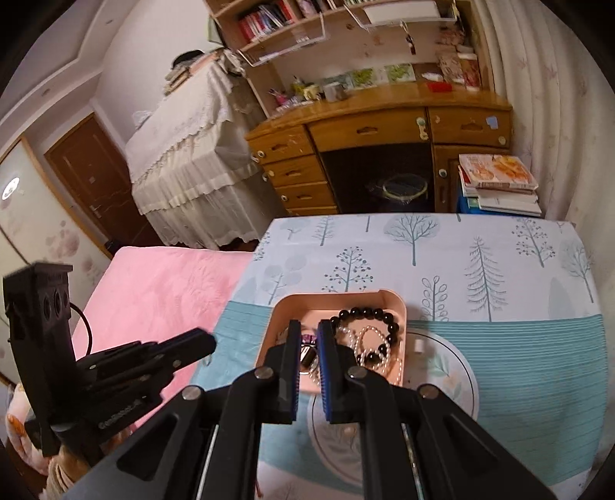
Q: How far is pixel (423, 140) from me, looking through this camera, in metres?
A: 0.729 m.
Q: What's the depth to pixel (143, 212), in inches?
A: 72.6 in.
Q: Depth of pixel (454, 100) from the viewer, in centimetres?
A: 55.1 cm.
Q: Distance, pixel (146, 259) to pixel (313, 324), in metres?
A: 1.133 m.
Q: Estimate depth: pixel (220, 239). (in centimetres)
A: 164.0 cm.
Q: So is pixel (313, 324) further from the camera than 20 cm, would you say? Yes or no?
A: Yes.
